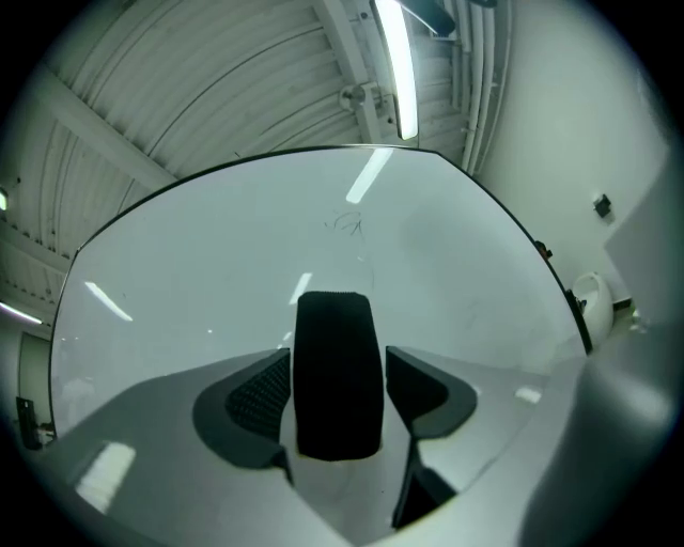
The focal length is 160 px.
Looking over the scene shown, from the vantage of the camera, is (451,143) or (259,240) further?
(451,143)

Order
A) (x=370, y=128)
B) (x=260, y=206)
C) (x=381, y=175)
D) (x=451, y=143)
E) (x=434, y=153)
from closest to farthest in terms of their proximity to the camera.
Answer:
1. (x=260, y=206)
2. (x=381, y=175)
3. (x=434, y=153)
4. (x=370, y=128)
5. (x=451, y=143)

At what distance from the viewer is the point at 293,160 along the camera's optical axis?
0.758 feet

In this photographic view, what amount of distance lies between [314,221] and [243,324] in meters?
0.12

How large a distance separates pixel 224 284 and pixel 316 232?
0.316 ft

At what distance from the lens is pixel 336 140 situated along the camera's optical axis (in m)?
1.13

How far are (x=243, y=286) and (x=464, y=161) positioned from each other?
7.787 feet

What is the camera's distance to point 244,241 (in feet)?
0.46

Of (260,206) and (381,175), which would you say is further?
(381,175)

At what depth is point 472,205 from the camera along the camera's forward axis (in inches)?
9.39

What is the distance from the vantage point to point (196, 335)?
95mm

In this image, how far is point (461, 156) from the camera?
1643 millimetres

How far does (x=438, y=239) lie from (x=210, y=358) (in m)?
0.25

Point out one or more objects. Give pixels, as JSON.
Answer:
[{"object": "eraser", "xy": [337, 374]}]

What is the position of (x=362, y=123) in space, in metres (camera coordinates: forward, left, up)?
(0.995, -0.179, 1.177)

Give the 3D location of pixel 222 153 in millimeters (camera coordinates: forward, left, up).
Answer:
(861, 857, 873)

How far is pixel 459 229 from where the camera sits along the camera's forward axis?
193 millimetres

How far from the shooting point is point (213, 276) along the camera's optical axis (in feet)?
0.40
